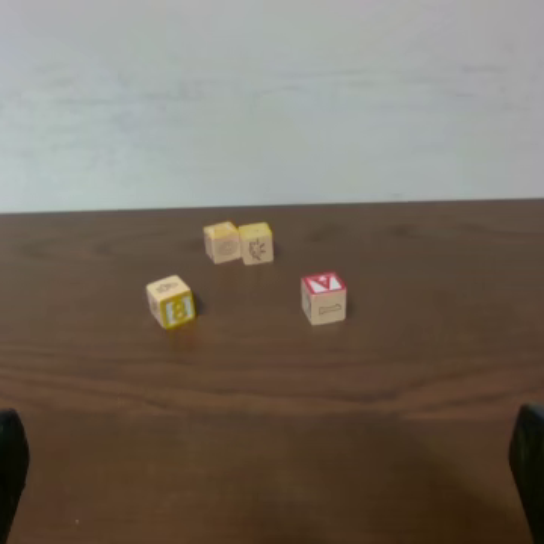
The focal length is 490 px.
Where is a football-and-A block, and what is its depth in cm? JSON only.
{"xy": [254, 233], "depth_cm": 48.0}
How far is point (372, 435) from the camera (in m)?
0.30
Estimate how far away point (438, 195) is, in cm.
58.0
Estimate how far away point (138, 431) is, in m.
0.32
